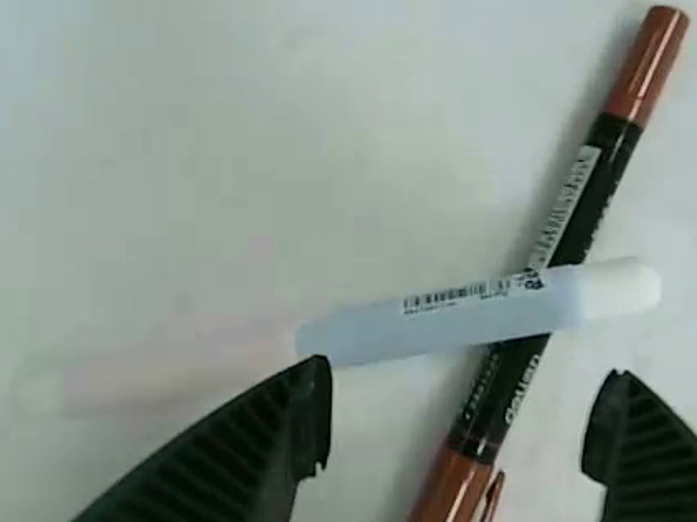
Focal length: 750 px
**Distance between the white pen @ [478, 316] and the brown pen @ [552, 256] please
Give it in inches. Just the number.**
0.9

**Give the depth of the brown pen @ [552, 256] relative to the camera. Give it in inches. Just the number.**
7.2

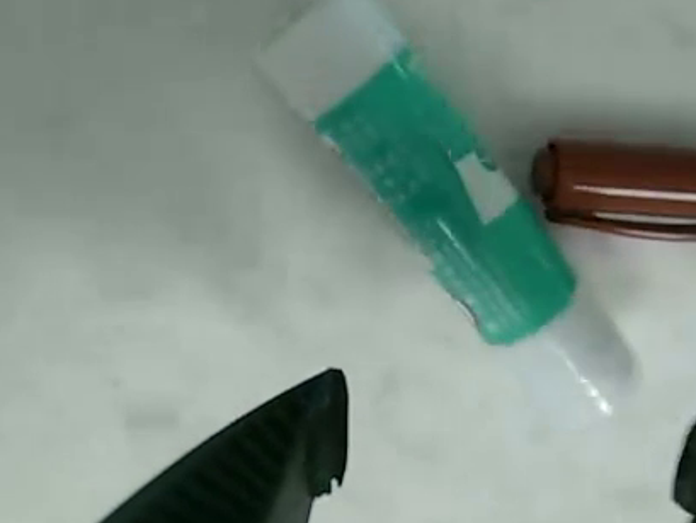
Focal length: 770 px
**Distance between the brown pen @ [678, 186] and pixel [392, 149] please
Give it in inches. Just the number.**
2.4

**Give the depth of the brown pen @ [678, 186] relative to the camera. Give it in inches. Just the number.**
6.3

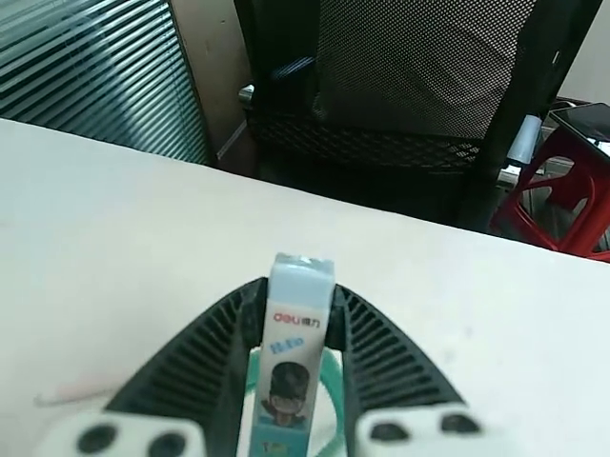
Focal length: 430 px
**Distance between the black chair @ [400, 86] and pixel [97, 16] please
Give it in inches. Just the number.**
25.1

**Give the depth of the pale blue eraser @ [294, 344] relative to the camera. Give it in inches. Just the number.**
4.9

